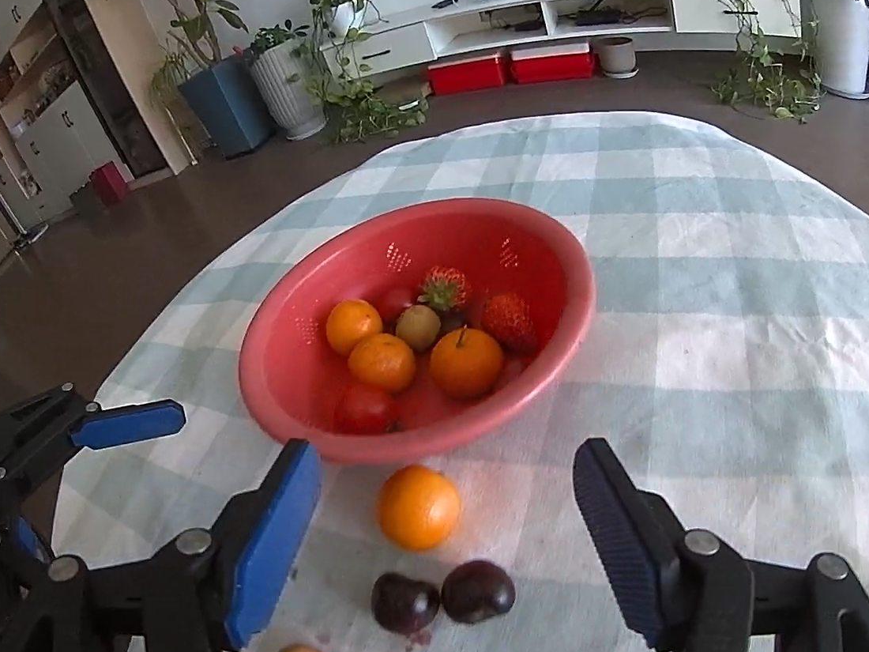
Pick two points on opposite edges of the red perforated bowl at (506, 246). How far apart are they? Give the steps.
True span: about 18.7 cm
Edges: (248, 408), (585, 255)
Span in the image = sqrt((585 - 248)^2 + (408 - 255)^2) = 370 px
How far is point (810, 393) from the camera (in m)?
0.200
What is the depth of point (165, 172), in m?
2.754
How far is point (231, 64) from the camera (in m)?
2.026
